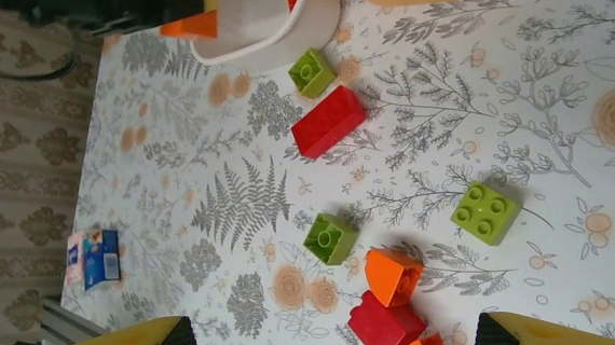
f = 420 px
### If you stuck a marker halfway between the green lego seen at x=484, y=214 and the red lego seen at x=386, y=330, which side of the marker would the red lego seen at x=386, y=330 be on, right or left?
Left

### Loading items starting from the right side of the image, is the green lego seen at x=484, y=214 loaded after or before the red lego seen at x=386, y=330?
Before

